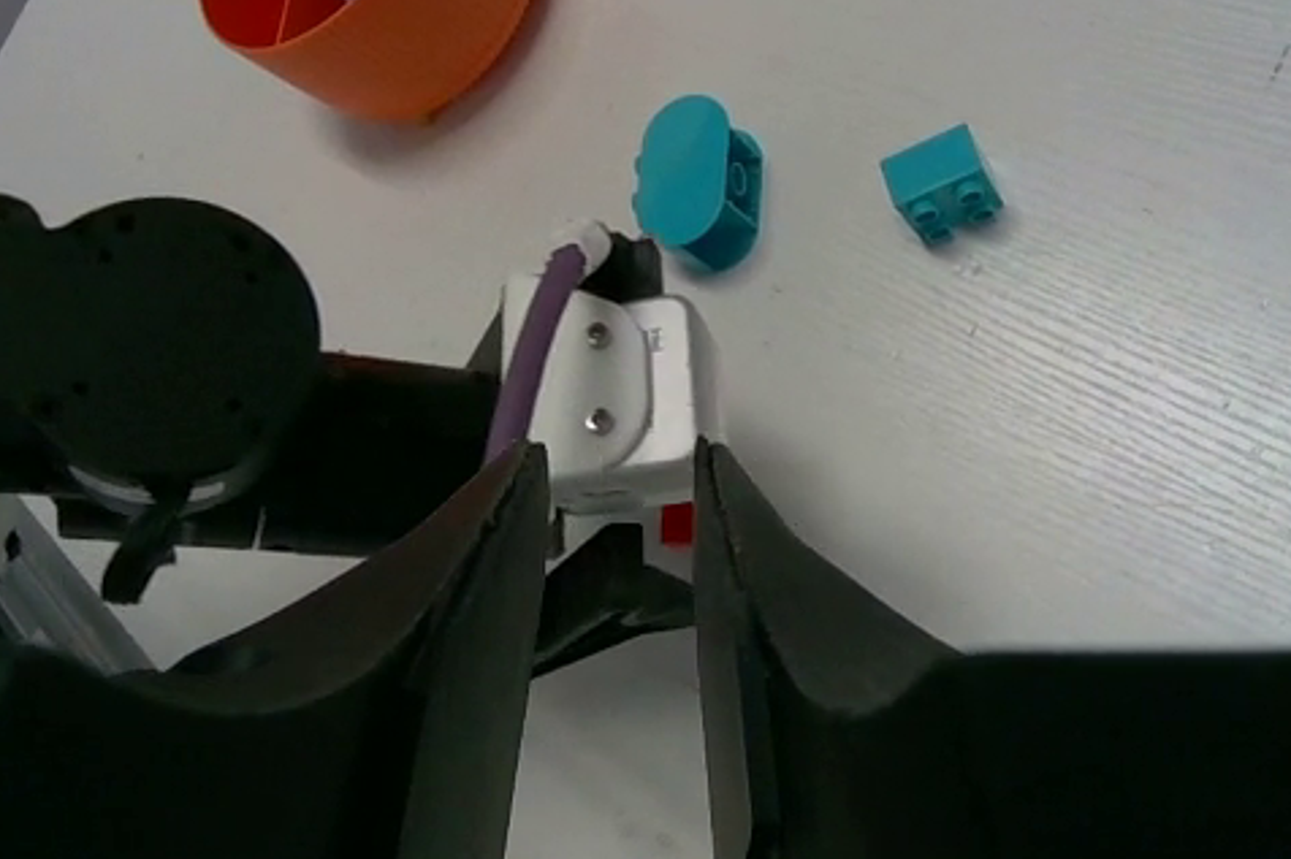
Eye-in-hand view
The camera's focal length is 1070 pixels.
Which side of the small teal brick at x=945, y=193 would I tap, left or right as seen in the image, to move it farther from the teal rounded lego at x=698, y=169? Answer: left
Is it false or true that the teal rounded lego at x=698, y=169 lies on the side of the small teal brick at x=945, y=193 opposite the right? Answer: true
